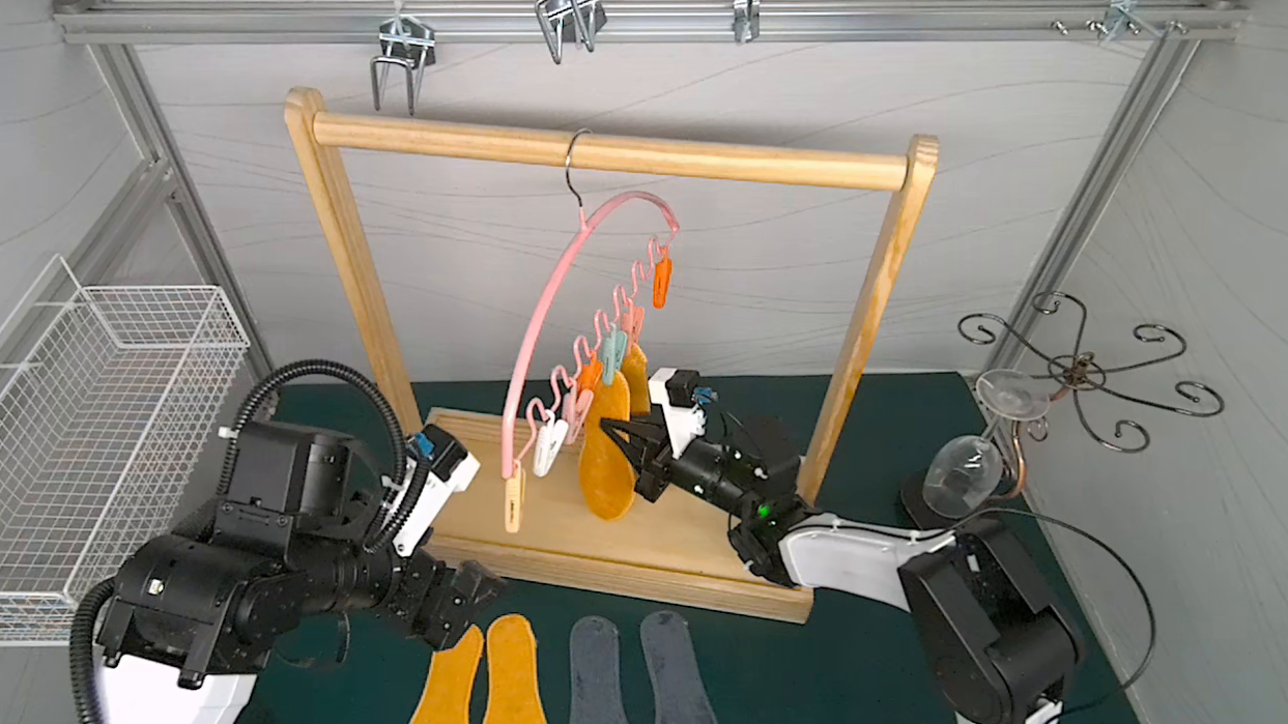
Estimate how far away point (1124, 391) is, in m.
0.79
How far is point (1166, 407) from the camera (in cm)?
76.1
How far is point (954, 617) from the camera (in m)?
0.54
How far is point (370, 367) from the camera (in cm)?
86.7
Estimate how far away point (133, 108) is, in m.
0.88
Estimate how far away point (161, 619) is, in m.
0.40
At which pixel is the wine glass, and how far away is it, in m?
(965, 473), 0.875 m
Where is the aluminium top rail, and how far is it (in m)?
(1206, 18), 0.801 m
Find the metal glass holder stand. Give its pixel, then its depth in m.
(999, 348), 1.202 m
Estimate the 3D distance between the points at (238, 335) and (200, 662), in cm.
51.9
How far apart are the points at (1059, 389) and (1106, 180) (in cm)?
35.5
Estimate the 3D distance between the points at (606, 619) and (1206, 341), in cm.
75.4
